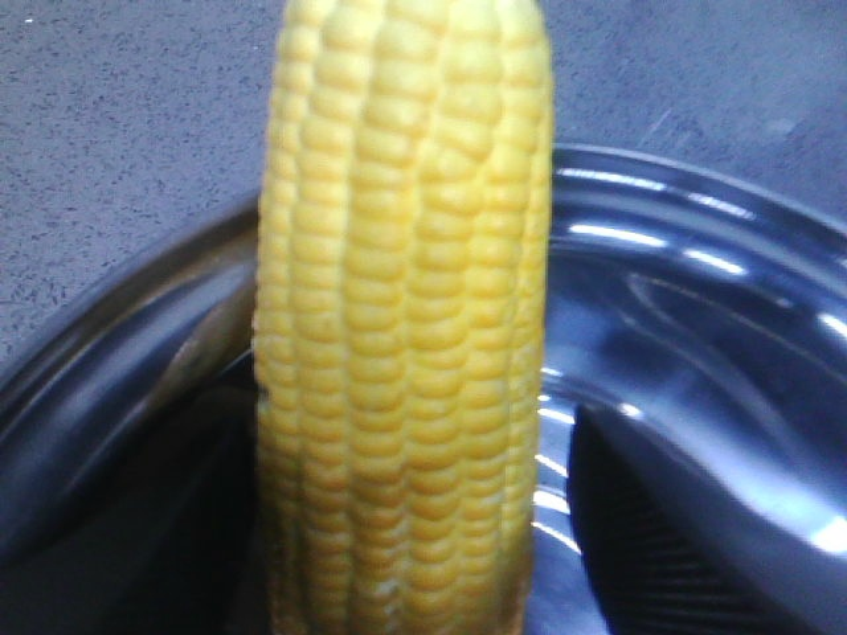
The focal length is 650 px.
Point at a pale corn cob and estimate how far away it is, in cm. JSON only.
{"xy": [404, 205], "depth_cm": 8.4}
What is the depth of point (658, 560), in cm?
8.7
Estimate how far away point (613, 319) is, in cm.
16.3
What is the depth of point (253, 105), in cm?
30.5
